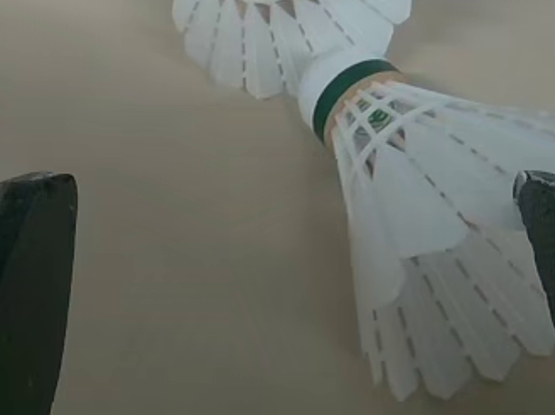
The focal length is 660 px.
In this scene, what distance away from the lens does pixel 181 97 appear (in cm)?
17.8

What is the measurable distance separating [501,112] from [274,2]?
8.1 centimetres

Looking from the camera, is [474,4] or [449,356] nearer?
[449,356]

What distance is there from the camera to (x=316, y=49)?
18.0 cm

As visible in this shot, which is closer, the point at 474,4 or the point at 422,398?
the point at 422,398

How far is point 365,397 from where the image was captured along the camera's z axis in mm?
123

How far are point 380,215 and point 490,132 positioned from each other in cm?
2.5

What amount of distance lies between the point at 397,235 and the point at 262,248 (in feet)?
0.115

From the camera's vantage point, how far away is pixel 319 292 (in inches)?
5.42

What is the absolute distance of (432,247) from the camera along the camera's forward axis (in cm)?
11.4

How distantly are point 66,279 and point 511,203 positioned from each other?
0.071 m

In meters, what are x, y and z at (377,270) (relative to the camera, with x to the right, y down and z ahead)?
(0.018, 0.011, 0.122)

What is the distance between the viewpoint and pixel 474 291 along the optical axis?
122 mm

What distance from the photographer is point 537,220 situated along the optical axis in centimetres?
9.9

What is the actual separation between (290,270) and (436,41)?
9.8 cm

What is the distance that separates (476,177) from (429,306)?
2.5 centimetres

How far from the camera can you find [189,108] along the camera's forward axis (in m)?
0.175

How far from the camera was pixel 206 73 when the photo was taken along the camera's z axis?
7.29 inches

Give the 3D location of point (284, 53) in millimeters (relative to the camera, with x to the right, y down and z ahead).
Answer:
(2, -43, 183)

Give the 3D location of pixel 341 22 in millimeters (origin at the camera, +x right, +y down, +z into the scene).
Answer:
(18, -52, 181)
